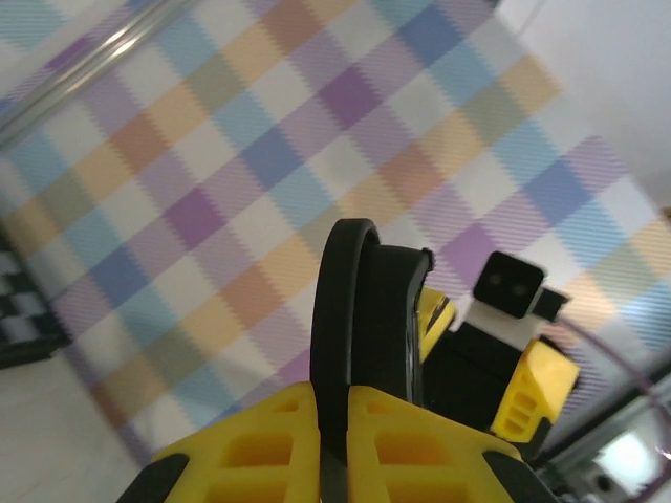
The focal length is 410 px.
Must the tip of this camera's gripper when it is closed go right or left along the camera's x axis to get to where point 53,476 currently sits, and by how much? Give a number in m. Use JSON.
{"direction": "left", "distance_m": 0.358}

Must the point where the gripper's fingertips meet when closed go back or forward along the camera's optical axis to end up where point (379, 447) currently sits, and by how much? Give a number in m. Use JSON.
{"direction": "back", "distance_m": 0.025}

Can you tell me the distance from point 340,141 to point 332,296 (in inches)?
26.29

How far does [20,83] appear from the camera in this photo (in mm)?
710

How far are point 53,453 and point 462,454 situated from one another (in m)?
0.667

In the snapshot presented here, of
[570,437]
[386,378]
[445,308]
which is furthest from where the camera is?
[570,437]

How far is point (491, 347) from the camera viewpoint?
28.0 centimetres

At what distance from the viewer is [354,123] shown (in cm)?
73.0

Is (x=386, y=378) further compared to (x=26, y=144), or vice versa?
(x=26, y=144)

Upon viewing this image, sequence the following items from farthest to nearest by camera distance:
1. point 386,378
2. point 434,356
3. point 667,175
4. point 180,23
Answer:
point 667,175, point 180,23, point 434,356, point 386,378

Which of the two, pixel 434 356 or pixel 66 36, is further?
pixel 66 36

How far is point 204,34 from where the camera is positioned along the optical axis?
75.6 centimetres

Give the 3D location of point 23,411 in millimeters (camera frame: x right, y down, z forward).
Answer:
(-413, 214, 550)

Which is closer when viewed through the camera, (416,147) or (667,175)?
(416,147)

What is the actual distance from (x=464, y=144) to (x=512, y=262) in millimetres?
474

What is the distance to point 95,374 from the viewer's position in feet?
2.436

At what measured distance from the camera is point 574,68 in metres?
1.930

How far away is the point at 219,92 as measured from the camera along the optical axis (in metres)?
0.750

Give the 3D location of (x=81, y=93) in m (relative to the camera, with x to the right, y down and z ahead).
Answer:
(-0.465, -0.298, 0.764)

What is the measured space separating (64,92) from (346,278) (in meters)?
0.861

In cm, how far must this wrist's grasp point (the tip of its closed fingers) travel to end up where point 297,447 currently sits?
2.9

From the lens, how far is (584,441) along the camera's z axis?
2.202 feet

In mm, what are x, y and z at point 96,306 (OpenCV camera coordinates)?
(-426, 98, 748)

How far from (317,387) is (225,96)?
0.756m

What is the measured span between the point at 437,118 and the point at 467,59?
117mm

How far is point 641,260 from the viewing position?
685 mm

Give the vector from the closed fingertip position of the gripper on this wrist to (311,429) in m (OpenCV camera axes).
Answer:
(-0.004, -0.005, -0.022)
